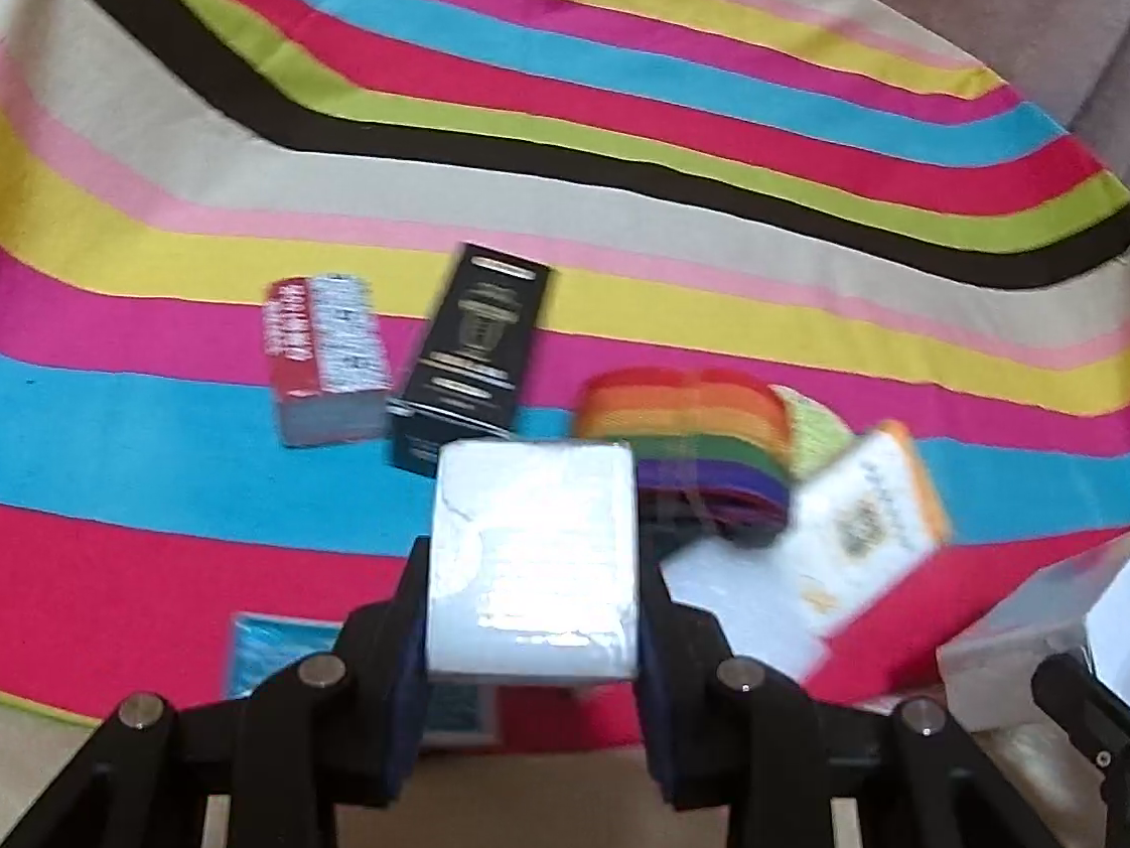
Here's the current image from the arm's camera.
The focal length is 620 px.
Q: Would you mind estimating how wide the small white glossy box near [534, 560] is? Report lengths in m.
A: Approx. 0.034 m.
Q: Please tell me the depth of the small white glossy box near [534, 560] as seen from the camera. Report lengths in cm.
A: Approx. 9.8 cm.
